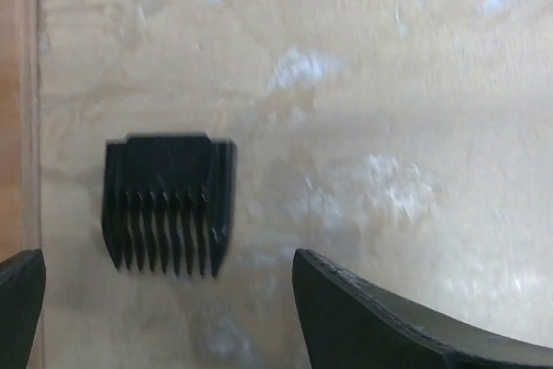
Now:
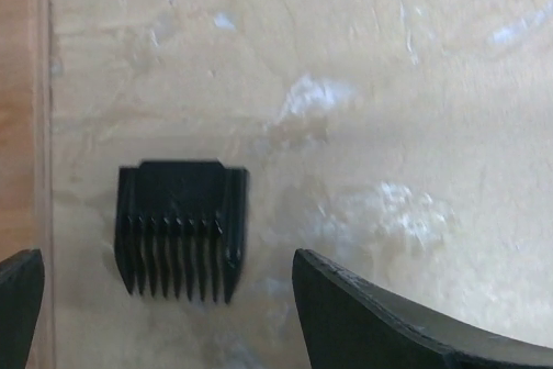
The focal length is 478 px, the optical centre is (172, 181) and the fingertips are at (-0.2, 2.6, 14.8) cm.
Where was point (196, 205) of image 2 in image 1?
[182, 179]
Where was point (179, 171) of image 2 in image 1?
[166, 146]
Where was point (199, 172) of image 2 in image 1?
[185, 147]
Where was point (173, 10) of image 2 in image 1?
out of view
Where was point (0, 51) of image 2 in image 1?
out of view
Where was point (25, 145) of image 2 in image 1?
[12, 121]
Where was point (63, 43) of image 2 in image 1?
[50, 19]
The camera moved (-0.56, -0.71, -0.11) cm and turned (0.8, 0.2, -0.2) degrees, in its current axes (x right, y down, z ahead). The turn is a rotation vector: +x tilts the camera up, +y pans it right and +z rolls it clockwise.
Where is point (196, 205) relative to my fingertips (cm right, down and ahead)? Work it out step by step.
In image 1: (182, 179)
Lens distortion: small
With the camera's turn undone = (182, 179) rotated by (-0.8, -0.2, 0.2) degrees = (180, 186)
Parallax in y = 186 - 205 = -19 px
Pixels from centre = 186 - 181 = 5 px
Depth = (focal length * move down - pixels from centre * move ahead) / parallax = (478 * (-0.71) - 5 * (-0.11)) / (-19) = (-339.38 - (-0.55)) / (-19) = -338.83 / (-19) = 17.8 cm
Right of the camera = (x - centre x) * depth / focal length = (196 - 172) * 17.8 / 478 = 0.9 cm
Down from the camera = (y - centre y) * depth / focal length = (205 - 181) * 17.8 / 478 = 0.9 cm
From the fingertips = (right, down, depth) - fingertips = (0.9, 0.9, 17.8) - (-0.2, 2.6, 14.8) = (1.1, -1.7, 3.0) cm
Between the fingers? no
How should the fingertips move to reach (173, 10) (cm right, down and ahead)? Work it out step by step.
In image 1: out of view, so can't triangulate
Depth by eye ~ 19.4 cm
Right of the camera = (x - centre x) * depth / focal length = (173 - 172) * 19.4 / 478 = 0.0 cm
Down from the camera = (y - centre y) * depth / focal length = (10 - 181) * 19.4 / 478 = -6.9 cm
From the fingertips = (right, down, depth) - fingertips = (0.0, -6.9, 19.4) - (-0.2, 2.6, 14.8) = (0.2, -9.5, 4.6) cm
Between the fingers? no
